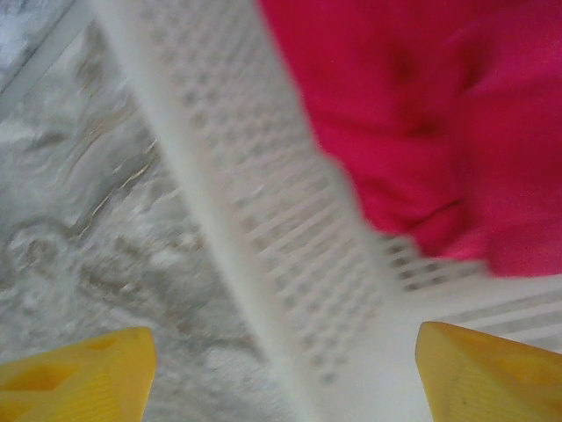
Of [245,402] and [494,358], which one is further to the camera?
[245,402]

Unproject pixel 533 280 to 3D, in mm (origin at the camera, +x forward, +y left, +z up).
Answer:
(202, -150, -41)

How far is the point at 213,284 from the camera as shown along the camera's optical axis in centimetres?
28.9

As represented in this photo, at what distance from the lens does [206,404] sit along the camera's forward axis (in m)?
0.33

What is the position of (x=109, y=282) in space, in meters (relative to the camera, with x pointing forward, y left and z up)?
(0.335, 0.170, -0.070)

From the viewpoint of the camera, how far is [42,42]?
0.30 metres

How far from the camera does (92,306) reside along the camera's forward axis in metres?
0.35

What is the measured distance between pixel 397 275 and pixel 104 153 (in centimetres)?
26.1

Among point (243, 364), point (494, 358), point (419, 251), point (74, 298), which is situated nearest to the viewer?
point (494, 358)

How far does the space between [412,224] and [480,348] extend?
128mm

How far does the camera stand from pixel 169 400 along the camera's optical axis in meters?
0.34

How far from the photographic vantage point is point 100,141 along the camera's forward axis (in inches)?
11.69

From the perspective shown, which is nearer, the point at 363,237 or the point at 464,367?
the point at 464,367

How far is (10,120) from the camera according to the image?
1.090 ft

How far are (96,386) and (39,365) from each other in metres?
0.01

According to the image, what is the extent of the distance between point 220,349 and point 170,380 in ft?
0.26

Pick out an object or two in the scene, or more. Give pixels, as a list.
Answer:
- t-shirt (439, 105)

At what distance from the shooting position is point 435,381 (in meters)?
0.08
